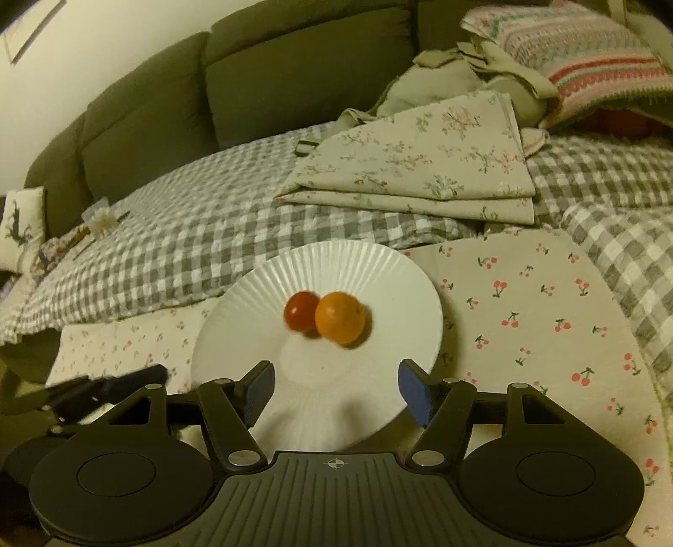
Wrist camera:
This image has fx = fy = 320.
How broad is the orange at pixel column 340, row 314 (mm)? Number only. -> 42
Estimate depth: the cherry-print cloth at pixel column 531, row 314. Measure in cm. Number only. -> 21.8
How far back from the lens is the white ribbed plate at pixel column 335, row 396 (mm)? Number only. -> 228
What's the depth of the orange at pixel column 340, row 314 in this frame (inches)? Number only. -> 9.7
